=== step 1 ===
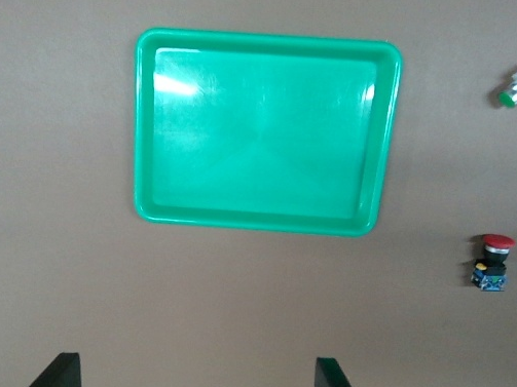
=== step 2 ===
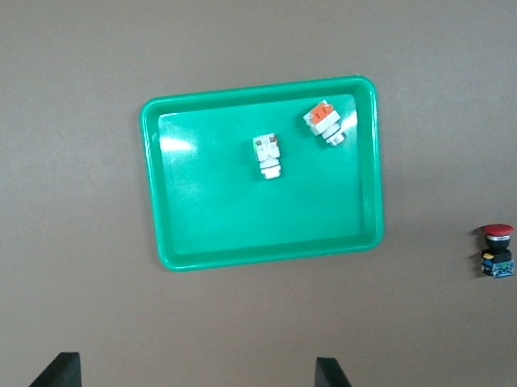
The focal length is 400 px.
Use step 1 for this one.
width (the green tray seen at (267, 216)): 13 inches
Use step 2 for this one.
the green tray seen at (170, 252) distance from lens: 24 inches
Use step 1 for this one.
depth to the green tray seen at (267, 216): 23 inches
